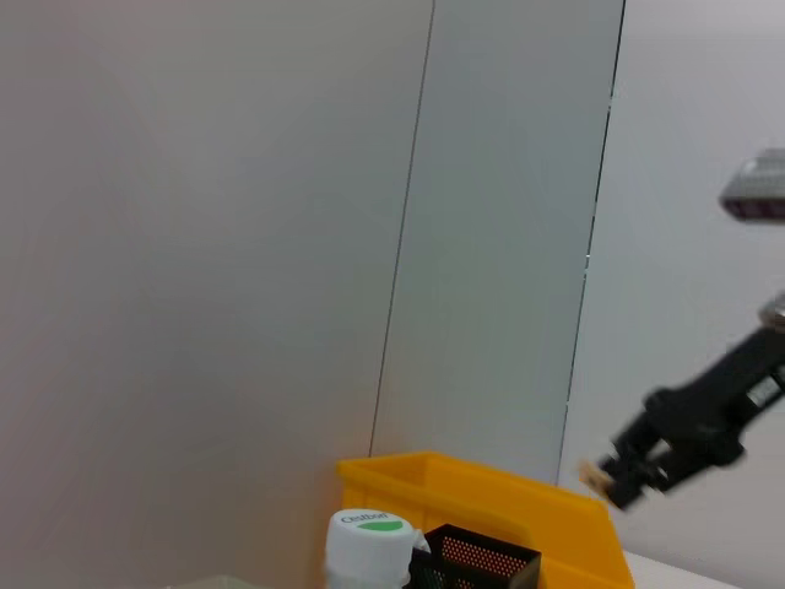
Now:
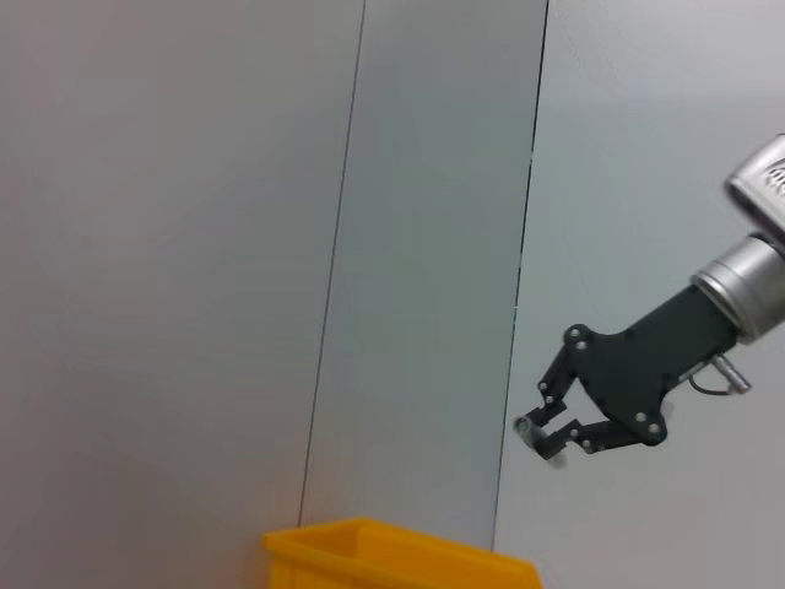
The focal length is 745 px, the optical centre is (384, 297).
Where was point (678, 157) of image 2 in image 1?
[772, 93]
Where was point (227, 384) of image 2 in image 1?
[304, 315]
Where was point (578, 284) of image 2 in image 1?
[657, 226]
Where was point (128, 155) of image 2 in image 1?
[213, 83]
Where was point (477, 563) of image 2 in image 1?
[546, 499]
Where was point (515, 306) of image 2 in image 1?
[589, 248]
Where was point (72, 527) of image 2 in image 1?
[162, 443]
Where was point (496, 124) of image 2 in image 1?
[578, 57]
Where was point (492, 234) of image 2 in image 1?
[569, 173]
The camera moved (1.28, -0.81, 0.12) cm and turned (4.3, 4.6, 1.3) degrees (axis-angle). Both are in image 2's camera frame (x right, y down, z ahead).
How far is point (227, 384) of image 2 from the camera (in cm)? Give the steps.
Match in image 1: (304, 315)
Lens distortion: small
With the camera's turn undone = (304, 315) rotated by (-4.3, -4.6, -1.3) degrees = (243, 374)
Disparity in x = 243 - 227 = 16 px
Pixels from centre = 243 - 384 = -141 px
Depth = (focal length * move right - pixels from centre * move ahead) / disparity = (745 * 1.28 - (-141) * 0.12) / 16 = (953.6 - (-16.92)) / 16 = 970.52 / 16 = 60.7 cm
